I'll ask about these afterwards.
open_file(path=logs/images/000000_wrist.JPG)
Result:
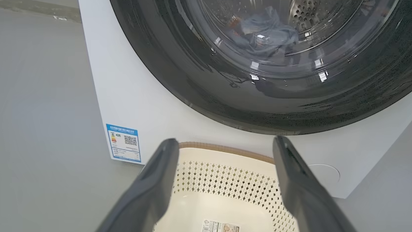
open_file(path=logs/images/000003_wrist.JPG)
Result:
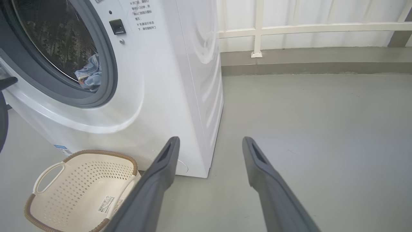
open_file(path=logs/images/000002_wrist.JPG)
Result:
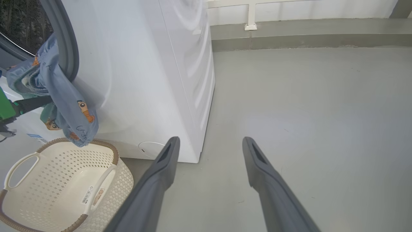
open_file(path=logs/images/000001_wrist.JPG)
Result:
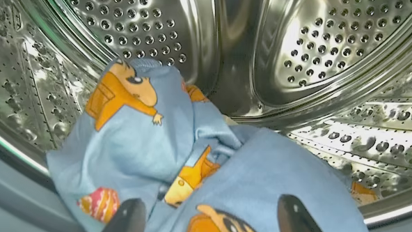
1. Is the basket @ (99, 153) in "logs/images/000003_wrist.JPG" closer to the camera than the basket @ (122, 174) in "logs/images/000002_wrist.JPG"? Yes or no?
no
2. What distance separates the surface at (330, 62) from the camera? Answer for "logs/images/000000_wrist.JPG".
~36.7 centimeters
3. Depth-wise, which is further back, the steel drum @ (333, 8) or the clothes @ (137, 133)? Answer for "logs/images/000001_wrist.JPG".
the steel drum
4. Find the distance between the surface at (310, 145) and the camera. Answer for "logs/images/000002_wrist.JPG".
~44.8 centimeters
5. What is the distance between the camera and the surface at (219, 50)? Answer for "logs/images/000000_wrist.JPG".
~38.9 centimeters
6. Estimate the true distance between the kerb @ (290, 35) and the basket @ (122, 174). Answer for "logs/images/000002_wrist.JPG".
~94.6 centimeters
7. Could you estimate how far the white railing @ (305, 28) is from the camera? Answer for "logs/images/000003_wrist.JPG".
~86.6 centimeters
